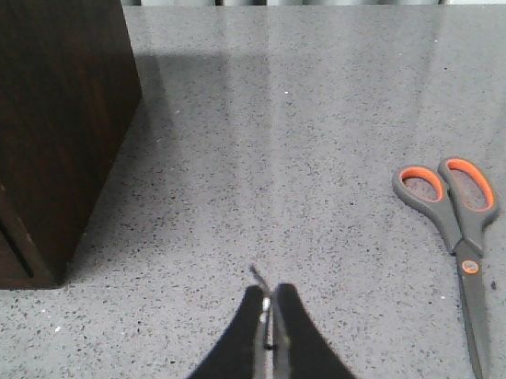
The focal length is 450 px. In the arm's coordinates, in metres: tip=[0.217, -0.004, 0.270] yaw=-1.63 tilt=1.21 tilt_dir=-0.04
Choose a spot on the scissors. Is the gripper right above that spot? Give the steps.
Scissors: at (461, 222)
Where the gripper would land: below the picture
Gap right in the picture ≈ 0.133 m
Gap up in the picture ≈ 0.168 m
Picture right, in the arm's axes = (cos(yaw), sin(yaw)) = (cos(-1.63), sin(-1.63)) = (-0.059, -0.998)
Picture up, in the arm's axes = (-sin(yaw), cos(yaw)) = (0.998, -0.059)
Move = gap right × picture right + gap up × picture up = 0.133 × (-0.059, -0.998) + 0.168 × (0.998, -0.059) = (0.160, -0.143) m
Target = tip + move = (0.217, -0.004) + (0.160, -0.143) = (0.377, -0.147) m
Length of the move = √(0.160² + (-0.143)²) = 0.215 m
Lined up (within 0.02 m)? 0.215 ≥ 0.02, so no
